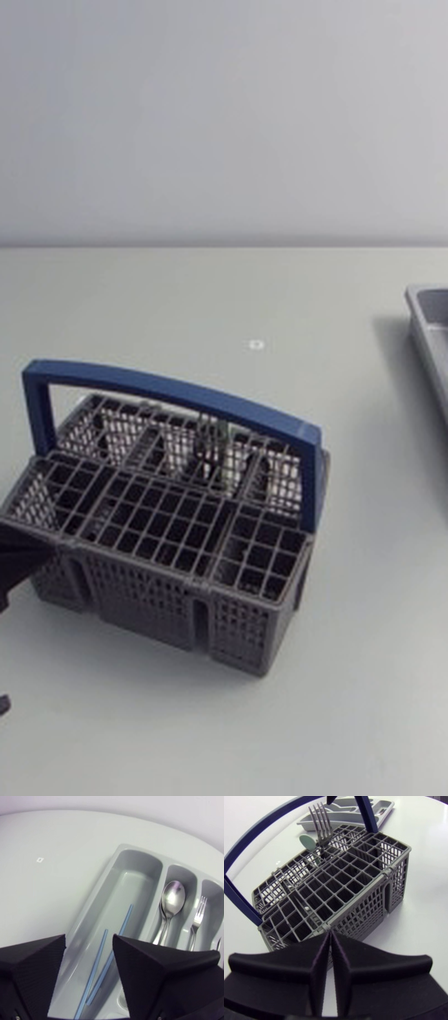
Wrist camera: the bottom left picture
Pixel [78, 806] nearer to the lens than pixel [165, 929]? No
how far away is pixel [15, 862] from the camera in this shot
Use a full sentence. Pixel [15, 862] appears at a camera distance of 308 millimetres.
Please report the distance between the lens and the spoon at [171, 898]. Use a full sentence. The spoon at [171, 898] appears at a camera distance of 224 millimetres.
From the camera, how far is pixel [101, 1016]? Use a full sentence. Pixel [101, 1016] appears at a camera distance of 134 millimetres.
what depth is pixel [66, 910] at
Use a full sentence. Pixel [66, 910] appears at a camera distance of 245 millimetres.
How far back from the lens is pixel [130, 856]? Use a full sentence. The depth of pixel [130, 856] is 239 millimetres.
